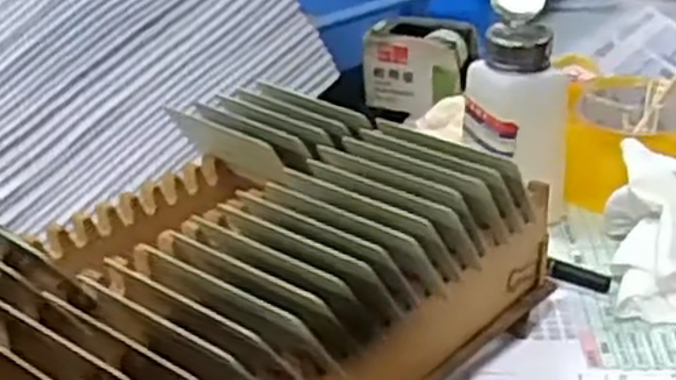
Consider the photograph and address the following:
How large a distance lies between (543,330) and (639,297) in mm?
56

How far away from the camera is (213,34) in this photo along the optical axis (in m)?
0.609

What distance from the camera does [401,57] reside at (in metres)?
0.694

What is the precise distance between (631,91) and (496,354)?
24.9 cm

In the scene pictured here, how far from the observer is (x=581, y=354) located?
18.63 inches

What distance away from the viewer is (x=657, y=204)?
0.524 metres

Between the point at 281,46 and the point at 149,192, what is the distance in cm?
18.2

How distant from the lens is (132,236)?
0.479 meters

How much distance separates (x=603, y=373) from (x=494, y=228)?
0.308 ft

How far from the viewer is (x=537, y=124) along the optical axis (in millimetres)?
762

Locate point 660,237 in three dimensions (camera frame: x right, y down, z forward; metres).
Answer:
(0.177, 0.026, 0.506)

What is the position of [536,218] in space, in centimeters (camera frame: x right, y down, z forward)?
(10.1, 1.5, 47.4)

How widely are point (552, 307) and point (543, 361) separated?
4.7 cm

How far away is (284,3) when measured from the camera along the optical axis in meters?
0.633

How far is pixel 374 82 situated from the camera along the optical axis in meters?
0.715

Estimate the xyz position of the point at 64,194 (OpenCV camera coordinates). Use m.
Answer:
(-0.153, 0.002, 0.541)

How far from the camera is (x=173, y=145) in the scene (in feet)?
1.783
